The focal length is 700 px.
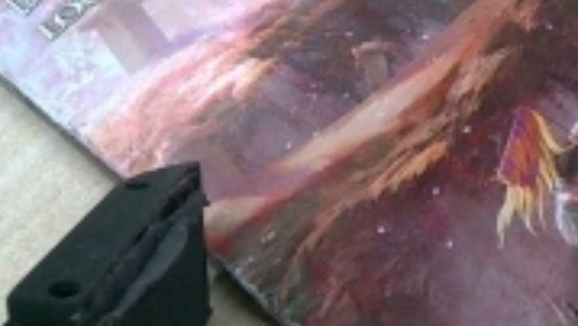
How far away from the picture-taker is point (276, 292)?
4.04 inches

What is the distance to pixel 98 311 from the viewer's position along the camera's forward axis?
0.214ft

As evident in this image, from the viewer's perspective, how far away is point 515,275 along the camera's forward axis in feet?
0.336

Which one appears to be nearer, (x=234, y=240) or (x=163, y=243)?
(x=163, y=243)

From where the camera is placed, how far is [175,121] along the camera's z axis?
0.115 m

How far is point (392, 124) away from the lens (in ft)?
0.373

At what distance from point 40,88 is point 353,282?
0.060 meters

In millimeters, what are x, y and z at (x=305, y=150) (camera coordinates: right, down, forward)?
(3, -2, 112)

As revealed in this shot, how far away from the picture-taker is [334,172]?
0.110m

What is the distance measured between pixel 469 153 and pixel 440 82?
1.4 centimetres

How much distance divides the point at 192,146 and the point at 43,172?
2.5 centimetres

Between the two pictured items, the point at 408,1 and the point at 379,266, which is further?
the point at 408,1

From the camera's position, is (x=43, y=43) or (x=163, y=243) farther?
(x=43, y=43)

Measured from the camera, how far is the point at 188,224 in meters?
0.083

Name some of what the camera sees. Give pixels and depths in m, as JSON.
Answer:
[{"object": "cover", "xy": [463, 33], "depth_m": 0.121}]

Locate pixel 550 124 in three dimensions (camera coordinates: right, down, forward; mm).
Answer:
(44, -6, 113)

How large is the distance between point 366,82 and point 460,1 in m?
0.025

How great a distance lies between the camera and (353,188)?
0.109 meters
